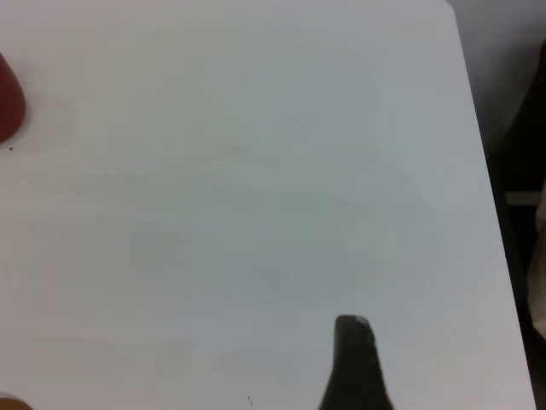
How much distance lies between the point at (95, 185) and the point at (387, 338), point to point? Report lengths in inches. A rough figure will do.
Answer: About 12 inches.
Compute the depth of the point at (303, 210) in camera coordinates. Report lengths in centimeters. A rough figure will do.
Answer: About 51 centimeters.
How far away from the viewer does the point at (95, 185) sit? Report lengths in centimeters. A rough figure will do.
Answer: About 50 centimeters.
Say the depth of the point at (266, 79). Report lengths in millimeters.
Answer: About 589 millimeters.
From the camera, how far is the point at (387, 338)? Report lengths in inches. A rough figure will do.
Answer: About 18 inches.
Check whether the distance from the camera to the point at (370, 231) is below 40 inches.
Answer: Yes.
